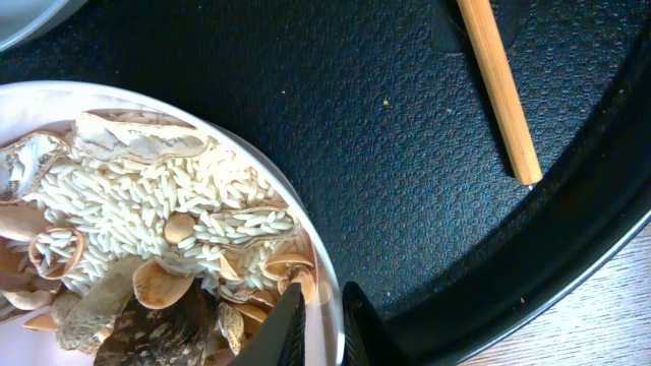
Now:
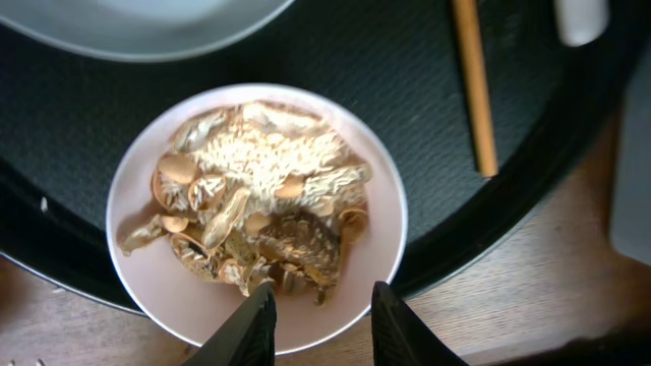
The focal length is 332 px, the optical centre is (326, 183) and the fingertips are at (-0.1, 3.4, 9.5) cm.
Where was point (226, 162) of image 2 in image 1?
[73, 206]
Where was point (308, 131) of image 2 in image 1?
[183, 148]
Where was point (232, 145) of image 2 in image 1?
[76, 182]
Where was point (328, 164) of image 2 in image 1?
[230, 193]
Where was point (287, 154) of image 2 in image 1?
[158, 185]
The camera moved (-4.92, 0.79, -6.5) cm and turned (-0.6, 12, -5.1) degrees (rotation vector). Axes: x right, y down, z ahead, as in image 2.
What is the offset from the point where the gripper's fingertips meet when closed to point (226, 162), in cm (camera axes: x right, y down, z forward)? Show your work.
Match in image 1: (73, 206)
Lens distortion: small
With the camera's turn undone = (73, 206) rotated by (0.6, -12, 5.1) degrees = (-61, 176)
Disparity in x = -61 - 226 = -287 px
Pixels from centre = -61 - 326 = -387 px
Depth = (focal length * move right - pixels from centre * move ahead) / disparity = (332 * (-4.92) - (-387) * (-6.5)) / (-287) = (-1633.44 - 2515.5) / (-287) = -4148.94 / (-287) = 14.5 cm
Right of the camera = (x - centre x) * depth / focal length = (226 - 326) * 14.5 / 332 = -4.4 cm
Down from the camera = (y - centre y) * depth / focal length = (162 - 183) * 14.5 / 332 = -0.9 cm
Offset = (right, down, depth) - fingertips = (-4.4, -0.9, 14.5) - (-0.1, 3.4, 9.5) = (-4.3, -4.3, 5.0) cm
Between the fingers? no
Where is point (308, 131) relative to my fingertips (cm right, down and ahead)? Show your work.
Match in image 1: (183, 148)
Lens distortion: small
With the camera's turn undone = (183, 148) rotated by (0.6, -12, 5.1) degrees = (95, 122)
Disparity in x = 95 - 308 = -213 px
Pixels from centre = 95 - 326 = -231 px
Depth = (focal length * move right - pixels from centre * move ahead) / disparity = (332 * (-4.92) - (-231) * (-6.5)) / (-213) = (-1633.44 - 1501.5) / (-213) = -3134.94 / (-213) = 14.7 cm
Right of the camera = (x - centre x) * depth / focal length = (308 - 326) * 14.7 / 332 = -0.8 cm
Down from the camera = (y - centre y) * depth / focal length = (131 - 183) * 14.7 / 332 = -2.3 cm
Offset = (right, down, depth) - fingertips = (-0.8, -2.3, 14.7) - (-0.1, 3.4, 9.5) = (-0.7, -5.7, 5.2) cm
Between the fingers? no
